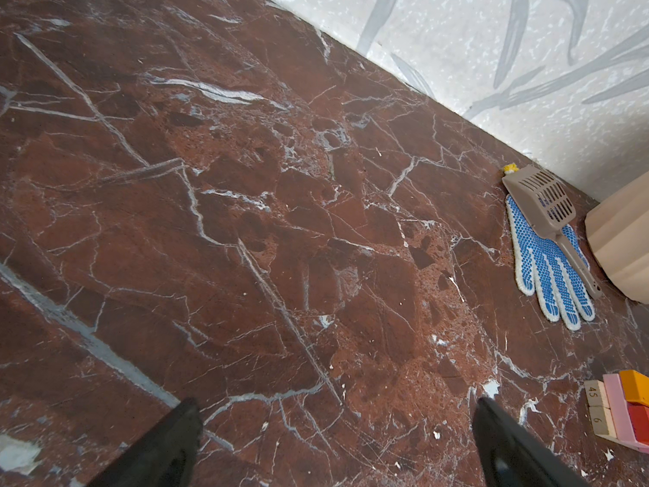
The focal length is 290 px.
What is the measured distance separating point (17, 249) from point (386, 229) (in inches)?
10.81

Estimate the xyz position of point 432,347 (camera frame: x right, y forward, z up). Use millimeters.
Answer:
(98, 259, -89)

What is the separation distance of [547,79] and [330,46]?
1.065 ft

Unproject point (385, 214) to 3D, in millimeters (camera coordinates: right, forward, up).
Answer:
(65, 305, 29)

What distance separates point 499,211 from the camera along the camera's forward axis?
1.259ft

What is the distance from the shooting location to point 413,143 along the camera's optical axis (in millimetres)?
373

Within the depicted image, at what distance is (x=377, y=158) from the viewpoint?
1.106ft

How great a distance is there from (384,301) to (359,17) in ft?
1.25

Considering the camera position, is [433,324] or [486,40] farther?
[486,40]

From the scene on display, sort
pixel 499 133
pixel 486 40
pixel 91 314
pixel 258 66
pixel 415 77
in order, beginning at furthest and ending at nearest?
pixel 499 133 > pixel 415 77 > pixel 486 40 > pixel 258 66 > pixel 91 314

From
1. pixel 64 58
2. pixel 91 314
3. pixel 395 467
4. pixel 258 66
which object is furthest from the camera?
pixel 258 66

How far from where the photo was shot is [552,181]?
1.367ft

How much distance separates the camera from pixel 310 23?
1.334 feet

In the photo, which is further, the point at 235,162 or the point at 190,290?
the point at 235,162

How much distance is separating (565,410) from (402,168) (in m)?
0.30

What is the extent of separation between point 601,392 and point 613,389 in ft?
0.04

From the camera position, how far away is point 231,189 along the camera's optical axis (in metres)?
0.25

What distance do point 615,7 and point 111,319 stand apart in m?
0.61

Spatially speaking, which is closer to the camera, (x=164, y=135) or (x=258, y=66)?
(x=164, y=135)

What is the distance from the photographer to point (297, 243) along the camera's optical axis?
0.25 m

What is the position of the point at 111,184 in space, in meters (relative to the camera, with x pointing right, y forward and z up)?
(-0.154, 0.218, 0.040)

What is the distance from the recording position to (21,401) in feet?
0.51

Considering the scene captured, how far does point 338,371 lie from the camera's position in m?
0.22
